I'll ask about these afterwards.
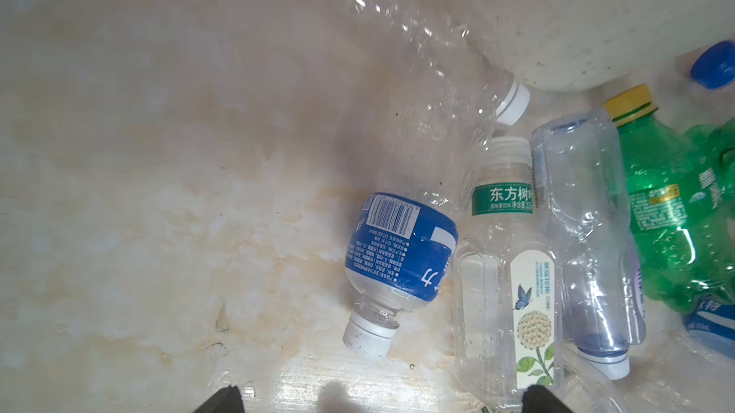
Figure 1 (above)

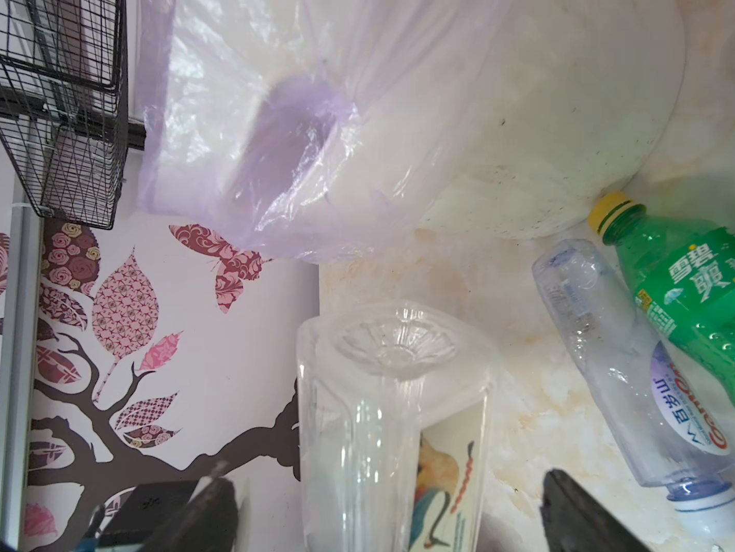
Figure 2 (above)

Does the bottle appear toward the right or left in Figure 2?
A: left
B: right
B: right
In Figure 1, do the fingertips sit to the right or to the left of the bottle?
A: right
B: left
B: left
